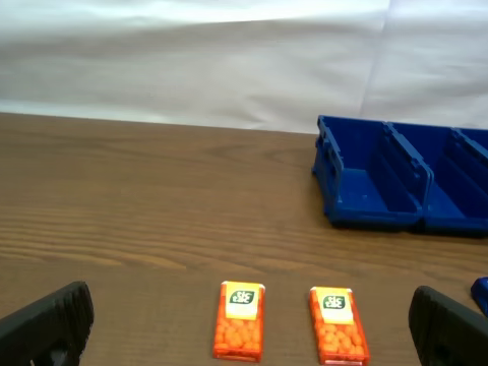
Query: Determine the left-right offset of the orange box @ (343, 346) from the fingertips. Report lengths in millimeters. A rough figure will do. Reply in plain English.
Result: Roughly 69 millimeters to the right for the orange box @ (343, 346).
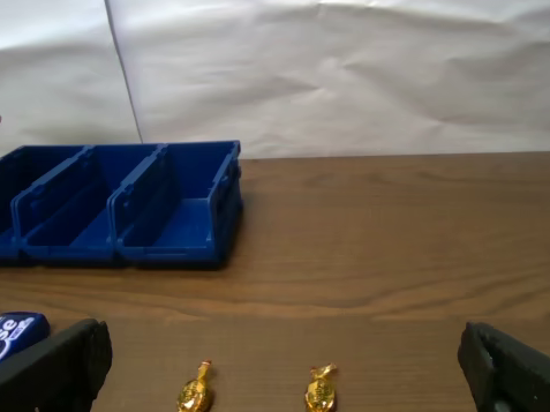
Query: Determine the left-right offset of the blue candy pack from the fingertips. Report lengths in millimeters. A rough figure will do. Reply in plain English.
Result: Roughly 213 millimeters to the left for the blue candy pack.
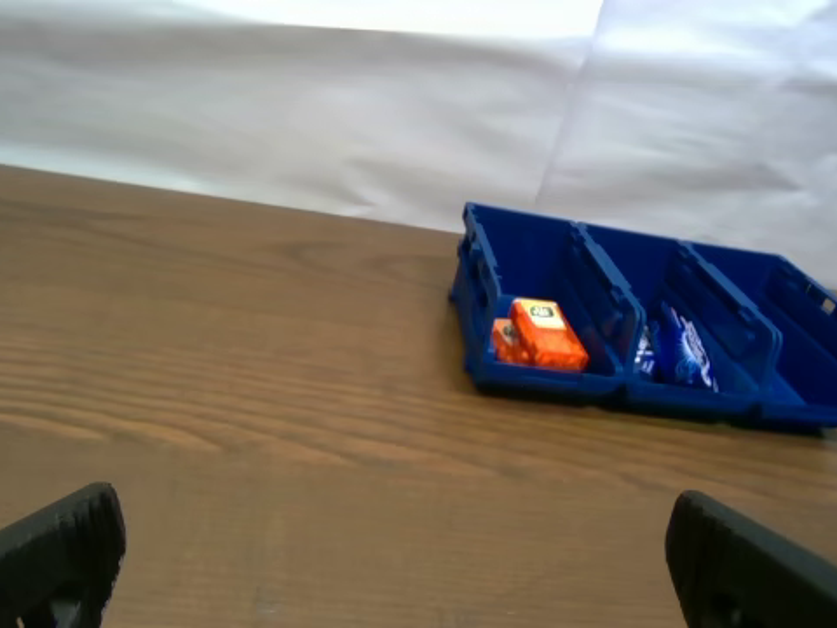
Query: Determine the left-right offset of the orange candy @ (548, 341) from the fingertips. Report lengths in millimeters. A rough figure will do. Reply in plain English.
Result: Roughly 94 millimeters to the right for the orange candy @ (548, 341).
